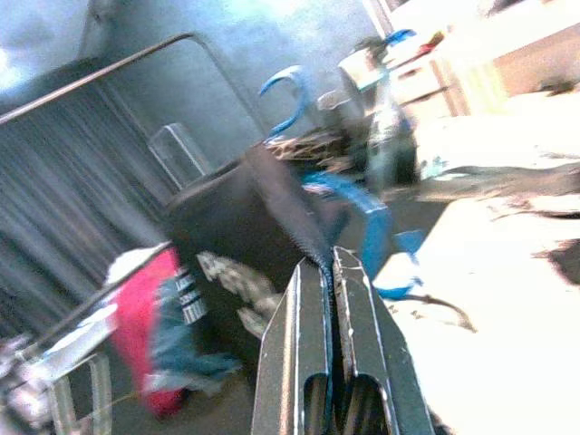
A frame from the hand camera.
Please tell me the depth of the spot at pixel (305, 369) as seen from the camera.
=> 6.8 cm
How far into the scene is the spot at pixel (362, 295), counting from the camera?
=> 8.3 cm
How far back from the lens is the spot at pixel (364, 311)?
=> 7.9 cm
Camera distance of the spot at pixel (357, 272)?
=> 8.9 cm
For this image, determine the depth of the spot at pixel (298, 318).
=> 7.8 cm
